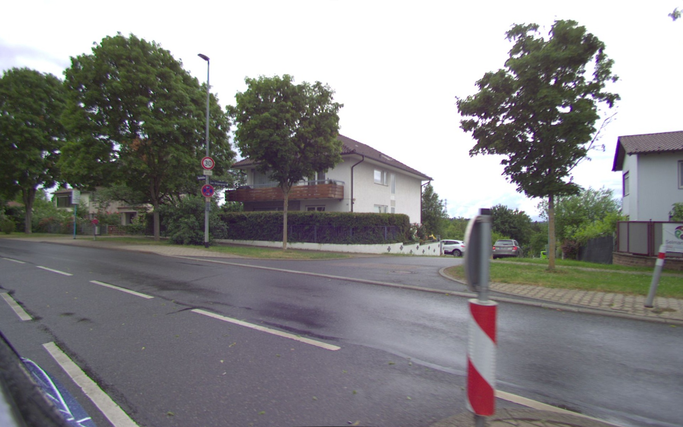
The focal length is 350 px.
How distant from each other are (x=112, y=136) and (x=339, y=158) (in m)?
15.0

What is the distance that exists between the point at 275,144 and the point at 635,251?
14647mm

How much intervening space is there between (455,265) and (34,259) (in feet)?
50.7

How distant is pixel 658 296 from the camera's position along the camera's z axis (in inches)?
236

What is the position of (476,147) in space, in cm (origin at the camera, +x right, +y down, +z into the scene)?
(464, -208, 1176)

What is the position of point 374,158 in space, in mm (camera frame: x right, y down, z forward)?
(2926, -4074, 27556)

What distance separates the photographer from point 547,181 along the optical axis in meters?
10.3

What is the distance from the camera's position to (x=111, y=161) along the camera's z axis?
76.2 ft

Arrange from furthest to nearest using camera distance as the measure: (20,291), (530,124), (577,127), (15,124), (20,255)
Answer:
1. (15,124)
2. (20,255)
3. (530,124)
4. (577,127)
5. (20,291)

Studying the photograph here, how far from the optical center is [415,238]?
78.2 ft

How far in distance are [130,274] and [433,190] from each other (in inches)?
1535

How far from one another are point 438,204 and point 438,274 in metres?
36.1

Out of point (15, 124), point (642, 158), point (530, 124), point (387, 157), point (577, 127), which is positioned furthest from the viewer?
point (387, 157)

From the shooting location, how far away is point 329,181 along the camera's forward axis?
23.6 metres

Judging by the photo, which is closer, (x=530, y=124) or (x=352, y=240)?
(x=530, y=124)

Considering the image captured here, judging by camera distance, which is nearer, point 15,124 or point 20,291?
point 20,291

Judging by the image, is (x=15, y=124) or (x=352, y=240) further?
(x=15, y=124)

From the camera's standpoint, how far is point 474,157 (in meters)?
12.0

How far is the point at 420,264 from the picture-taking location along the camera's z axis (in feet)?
43.1

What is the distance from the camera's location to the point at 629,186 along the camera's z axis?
83.1ft

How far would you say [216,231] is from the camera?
2021 centimetres

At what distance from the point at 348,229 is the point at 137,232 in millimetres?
25353

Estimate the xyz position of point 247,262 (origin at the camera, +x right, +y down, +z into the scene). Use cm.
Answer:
(-309, 168, 1233)
